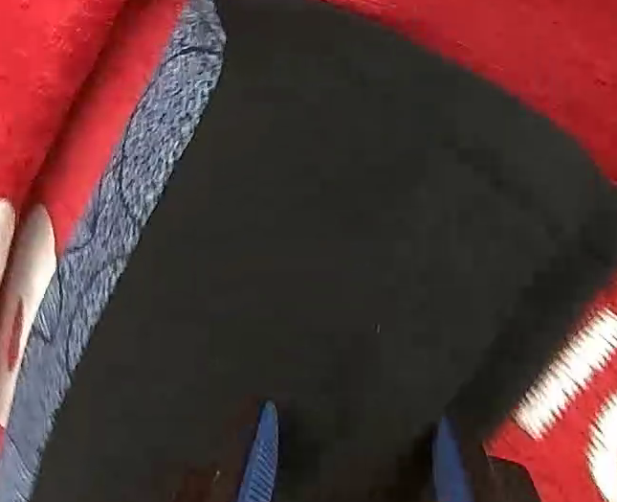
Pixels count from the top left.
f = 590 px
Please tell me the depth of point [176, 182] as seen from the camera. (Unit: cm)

Around 18.1 cm.

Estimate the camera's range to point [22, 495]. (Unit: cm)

24.4 cm from the camera.

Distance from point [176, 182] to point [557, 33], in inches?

I get 4.7 in.

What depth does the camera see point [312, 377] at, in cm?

Estimated at 14.9 cm.

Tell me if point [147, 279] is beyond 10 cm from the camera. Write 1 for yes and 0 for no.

1

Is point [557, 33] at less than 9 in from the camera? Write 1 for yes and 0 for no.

1

